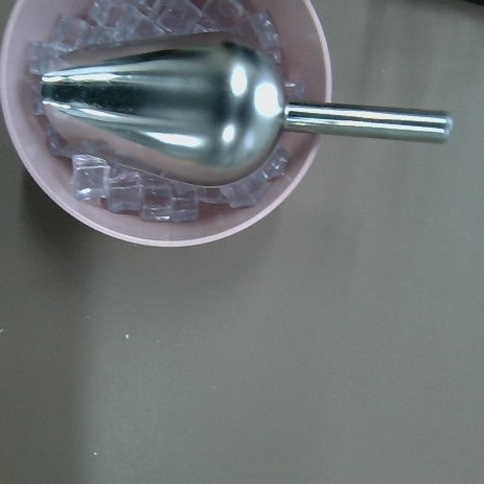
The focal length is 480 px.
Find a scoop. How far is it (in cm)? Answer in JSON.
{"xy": [197, 112], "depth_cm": 28.0}
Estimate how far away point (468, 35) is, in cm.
40.6
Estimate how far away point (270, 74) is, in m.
0.28
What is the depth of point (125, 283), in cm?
38.7
